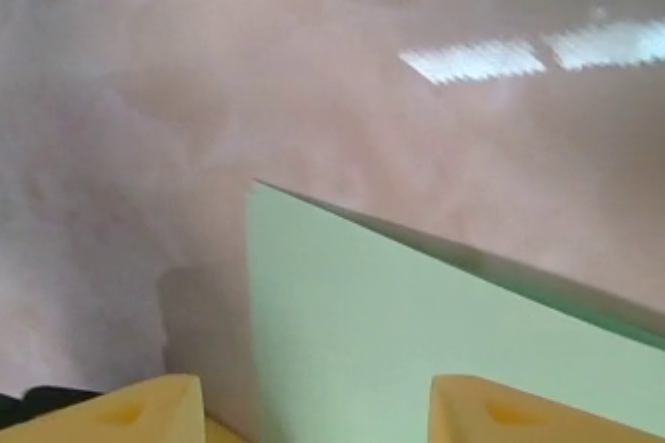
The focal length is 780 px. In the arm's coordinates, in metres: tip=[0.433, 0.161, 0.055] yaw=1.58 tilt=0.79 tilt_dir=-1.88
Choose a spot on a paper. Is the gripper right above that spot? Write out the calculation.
Paper: at (359, 315)
Where the gripper would land: (511, 290)
Error right in the picture ≈ -0.032 m
Error up in the picture ≈ -0.016 m
Picture right, in the arm's axes = (cos(yaw), sin(yaw)) = (cos(1.58), sin(1.58)) = (-0.009, 1.000)
Picture up, in the arm's axes = (-sin(yaw), cos(yaw)) = (-1.000, -0.009)
Move = error right × picture right + error up × picture up = -0.032 × (-0.009, 1.000) + (-0.016) × (-1.000, -0.009) = (0.016, -0.032) m
Target = tip + move = (0.433, 0.161) + (0.016, -0.032) = (0.449, 0.129) m
Length of the move = √(0.016² + (-0.032)²) = 0.036 m
Lined up (within 0.02 m)? 0.036 ≥ 0.02, so no
